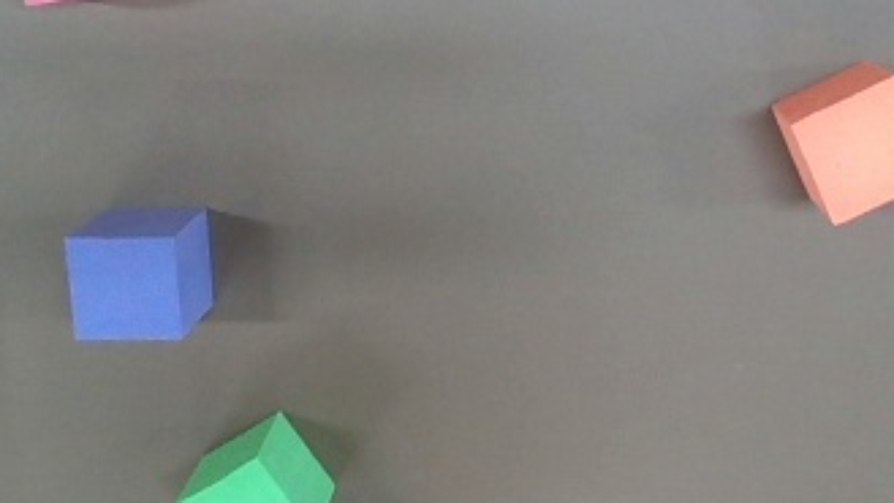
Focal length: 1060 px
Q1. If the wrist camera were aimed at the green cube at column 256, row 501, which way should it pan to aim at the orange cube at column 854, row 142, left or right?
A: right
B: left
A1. A

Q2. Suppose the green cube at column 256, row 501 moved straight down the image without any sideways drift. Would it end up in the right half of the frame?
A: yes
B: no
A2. B

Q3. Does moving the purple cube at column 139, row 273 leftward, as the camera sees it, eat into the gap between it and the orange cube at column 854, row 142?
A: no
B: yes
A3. A

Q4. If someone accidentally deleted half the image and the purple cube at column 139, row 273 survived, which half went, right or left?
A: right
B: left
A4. A

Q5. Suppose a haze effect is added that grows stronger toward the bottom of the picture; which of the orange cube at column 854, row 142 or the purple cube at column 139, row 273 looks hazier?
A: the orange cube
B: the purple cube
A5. B

